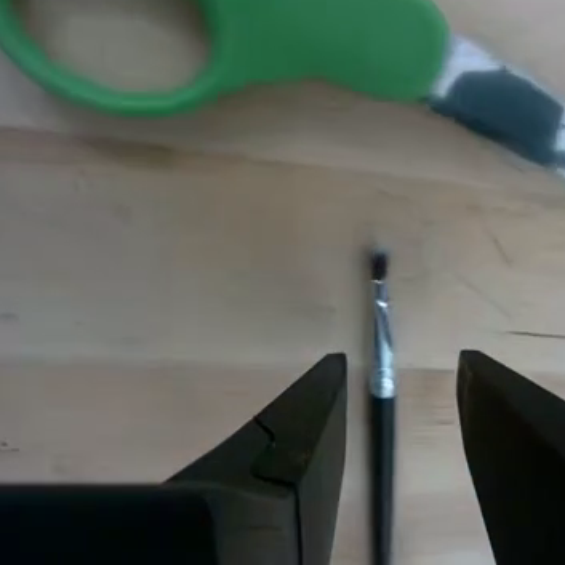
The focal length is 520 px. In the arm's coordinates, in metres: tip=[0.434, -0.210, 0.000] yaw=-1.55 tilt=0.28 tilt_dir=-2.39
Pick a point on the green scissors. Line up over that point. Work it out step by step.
Green scissors: at (364, 39)
Spot straight below the gripper: (393, 344)
Offset right in the picture ≈ -0.008 m
Offset up in the picture ≈ 0.064 m
Picture right, in the arm's axes = (cos(yaw), sin(yaw)) = (cos(-1.55), sin(-1.55)) = (0.021, -1.000)
Picture up, in the arm's axes = (-sin(yaw), cos(yaw)) = (1.000, 0.021)
Move = offset right · picture right + offset up · picture up = -0.008 · (0.021, -1.000) + 0.064 · (1.000, 0.021) = (0.064, 0.009) m
New position = tip + move = (0.434, -0.210) + (0.064, 0.009) = (0.498, -0.201) m
Length of the move = √(0.064² + 0.009²) = 0.065 m
Lined up already (within 0.02 m)? 0.065 ≥ 0.02, so no
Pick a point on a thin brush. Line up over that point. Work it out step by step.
Thin brush: at (381, 380)
Spot straight below the gripper: (393, 344)
Offset right in the picture ≈ -0.003 m
Offset up in the picture ≈ -0.010 m
Picture right, in the arm's axes = (cos(yaw), sin(yaw)) = (cos(-1.55), sin(-1.55)) = (0.021, -1.000)
Picture up, in the arm's axes = (-sin(yaw), cos(yaw)) = (1.000, 0.021)
Move = offset right · picture right + offset up · picture up = -0.003 · (0.021, -1.000) + (-0.010) · (1.000, 0.021) = (-0.010, 0.003) m
New position = tip + move = (0.434, -0.210) + (-0.010, 0.003) = (0.424, -0.207) m
Length of the move = √((-0.010)² + 0.003²) = 0.010 m
Lined up already (within 0.02 m)? 0.010 < 0.02, so yes
